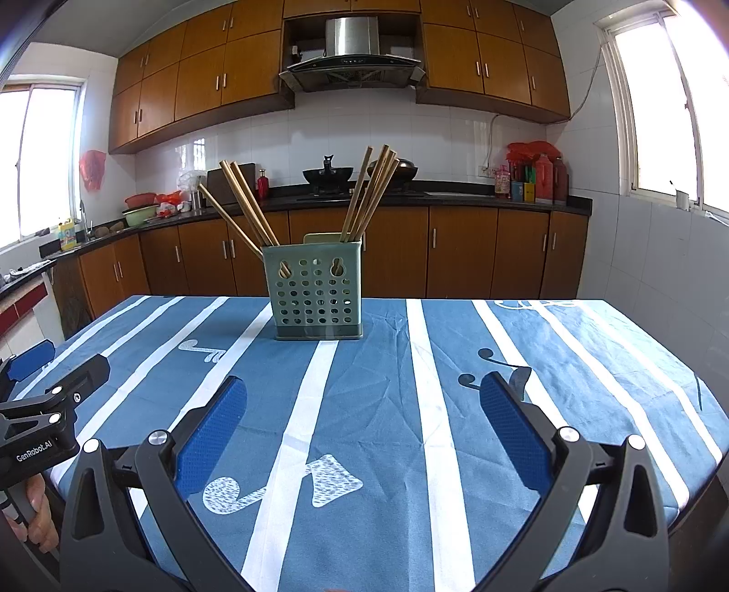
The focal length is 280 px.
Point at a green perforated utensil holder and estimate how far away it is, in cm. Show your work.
Location: (317, 303)
Edge pixels: (311, 234), (313, 339)
Span in the image = √((313 - 311)² + (339 - 234)²) = 105 px
Physical span ≈ 15.0 cm
Depth = focal length · physical span / span in the image = 280 · 15.0 / 105 = 40.0 cm
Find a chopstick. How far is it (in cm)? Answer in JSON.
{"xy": [350, 212], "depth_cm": 31.1}
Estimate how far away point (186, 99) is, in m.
1.257
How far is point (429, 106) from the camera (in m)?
1.631
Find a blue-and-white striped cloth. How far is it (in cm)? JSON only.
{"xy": [413, 496], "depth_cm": 17.2}
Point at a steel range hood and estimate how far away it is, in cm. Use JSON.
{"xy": [353, 62], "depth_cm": 117.8}
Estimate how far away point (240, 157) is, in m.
1.768
